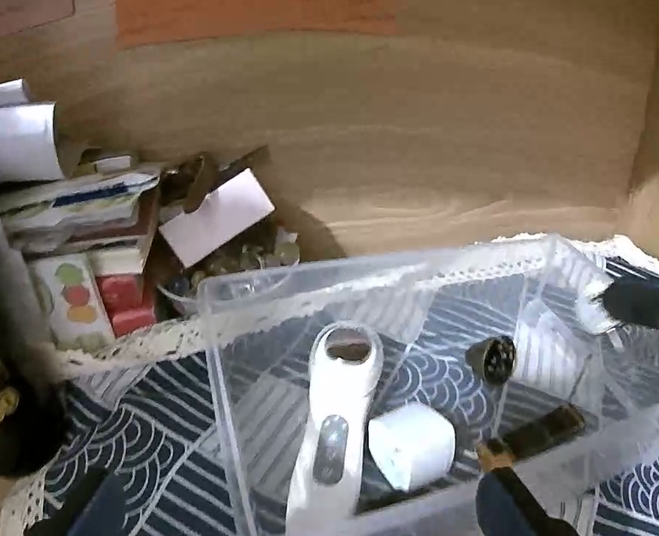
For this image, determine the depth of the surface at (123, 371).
Estimated at 0.259m.
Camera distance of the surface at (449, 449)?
0.198m or so.
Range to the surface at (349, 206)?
Roughly 0.392m from the viewpoint.
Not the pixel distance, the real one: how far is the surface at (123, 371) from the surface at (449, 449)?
roughly 0.200m
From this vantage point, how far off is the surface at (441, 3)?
The camera is 0.314m from the surface at (441, 3).
